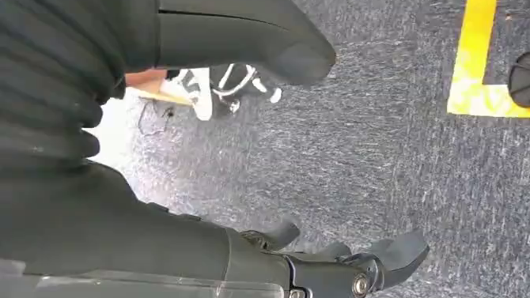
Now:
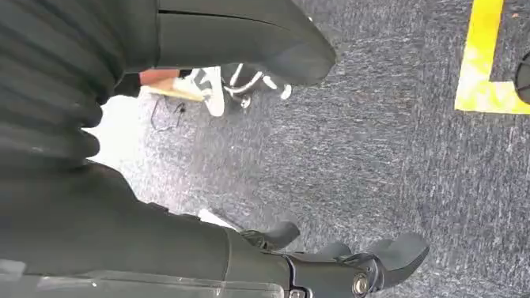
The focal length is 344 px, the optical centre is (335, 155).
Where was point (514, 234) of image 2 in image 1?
[508, 241]
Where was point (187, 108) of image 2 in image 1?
[176, 112]
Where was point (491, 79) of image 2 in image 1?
[484, 82]
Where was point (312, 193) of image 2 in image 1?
[300, 199]
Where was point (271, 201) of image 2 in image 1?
[259, 207]
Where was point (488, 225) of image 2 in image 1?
[481, 232]
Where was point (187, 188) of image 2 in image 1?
[173, 194]
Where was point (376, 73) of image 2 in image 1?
[367, 76]
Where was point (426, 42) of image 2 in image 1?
[419, 45]
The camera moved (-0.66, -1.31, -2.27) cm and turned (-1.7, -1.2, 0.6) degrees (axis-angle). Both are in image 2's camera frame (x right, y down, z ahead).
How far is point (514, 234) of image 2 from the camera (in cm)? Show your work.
Match in image 1: (508, 241)
Lens distortion: small
Corrected for the turn = (508, 241) rotated by (1.7, 1.2, -0.6) degrees = (517, 229)
Shift in y = 229 - 234 = -5 px, too small to triangulate
Depth by eye ~ 57.6 cm
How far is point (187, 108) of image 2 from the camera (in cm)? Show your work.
Match in image 1: (176, 112)
Lens distortion: small
Corrected for the turn = (176, 112) rotated by (1.7, 1.2, -0.6) degrees = (184, 104)
Shift in y = 104 - 108 = -4 px, too small to triangulate
Depth by eye ~ 141.6 cm
